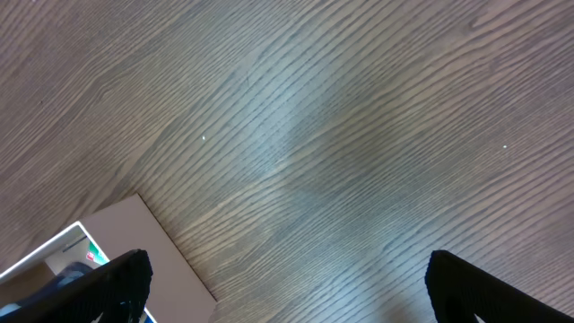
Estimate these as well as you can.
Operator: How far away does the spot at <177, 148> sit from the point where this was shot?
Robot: 37.3 centimeters
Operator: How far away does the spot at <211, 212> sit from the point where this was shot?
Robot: 38.3 centimeters
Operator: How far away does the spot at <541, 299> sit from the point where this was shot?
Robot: 35.9 centimeters
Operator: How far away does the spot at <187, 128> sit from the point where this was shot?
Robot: 36.7 centimeters
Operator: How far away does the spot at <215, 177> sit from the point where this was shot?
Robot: 37.5 centimeters
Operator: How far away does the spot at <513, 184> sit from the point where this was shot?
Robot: 34.0 centimeters
